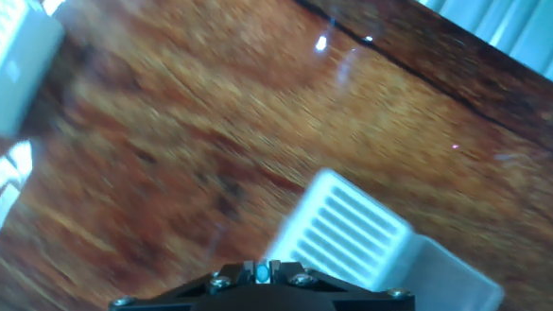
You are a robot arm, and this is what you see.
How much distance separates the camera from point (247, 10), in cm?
Approximately 42.3 cm.
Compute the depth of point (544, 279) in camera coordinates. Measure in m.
Approximately 0.411 m.
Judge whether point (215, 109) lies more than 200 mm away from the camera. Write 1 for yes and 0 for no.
1
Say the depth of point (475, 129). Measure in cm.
Approximately 42.0 cm.
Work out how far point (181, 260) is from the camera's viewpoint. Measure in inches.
Approximately 16.0 in.
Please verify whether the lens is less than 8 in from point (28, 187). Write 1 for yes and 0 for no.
0
